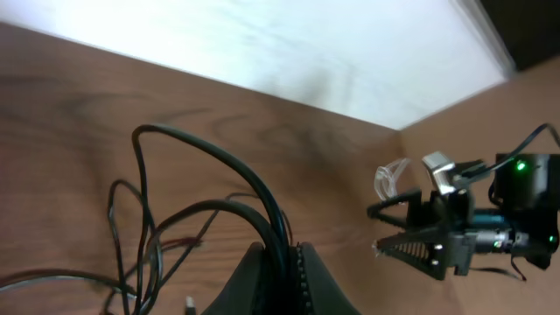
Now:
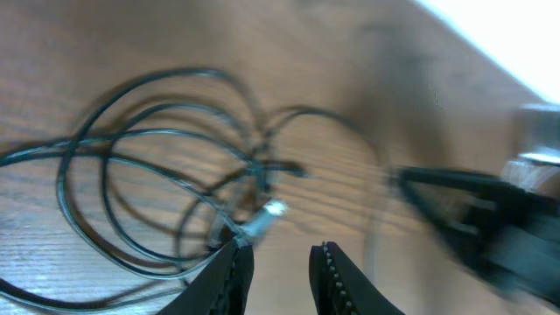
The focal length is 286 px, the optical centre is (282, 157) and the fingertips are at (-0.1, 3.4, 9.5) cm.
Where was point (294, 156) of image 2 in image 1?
[187, 231]
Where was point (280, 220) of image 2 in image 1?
[187, 285]
